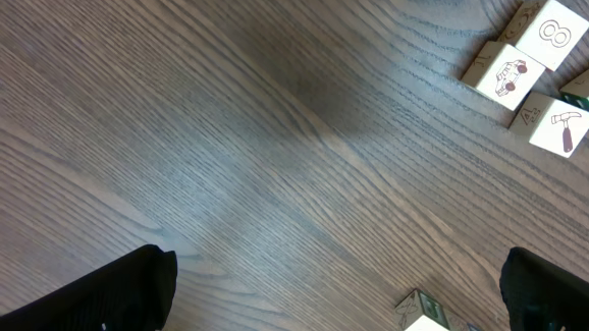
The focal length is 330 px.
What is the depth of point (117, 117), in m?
0.24
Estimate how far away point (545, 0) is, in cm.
18.3
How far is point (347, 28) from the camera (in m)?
0.22
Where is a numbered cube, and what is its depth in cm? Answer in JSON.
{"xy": [546, 29], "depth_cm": 18.5}
